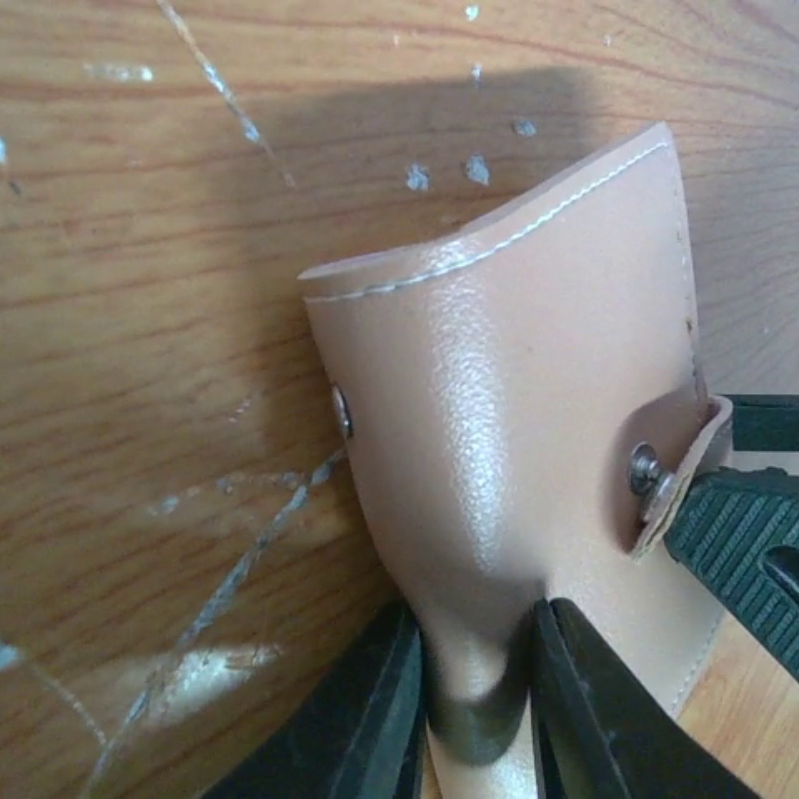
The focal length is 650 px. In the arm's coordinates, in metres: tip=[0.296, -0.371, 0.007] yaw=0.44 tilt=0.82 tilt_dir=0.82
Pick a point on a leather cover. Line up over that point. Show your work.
Leather cover: pixel (505, 357)
Spot straight below the gripper: (473, 639)
Error right in the image ≈ -0.005 m, ignoring height (the point only appears right of the landing spot because of the viewpoint)
Error up in the image ≈ 0.042 m
Image right, in the arm's axes = (cos(yaw), sin(yaw)) = (cos(0.44), sin(0.44)) = (0.905, 0.426)
Image up, in the arm's axes = (-sin(yaw), cos(yaw)) = (-0.426, 0.905)
Move = error right × image right + error up × image up = -0.005 × (0.905, 0.426) + 0.042 × (-0.426, 0.905) = (-0.022, 0.036) m
Target = tip + move = (0.296, -0.371) + (-0.022, 0.036) = (0.274, -0.335) m
Length of the move = √((-0.022)² + 0.036²) = 0.042 m
Lined up to begin with (within 0.02 m)? 0.042 ≥ 0.02, so no
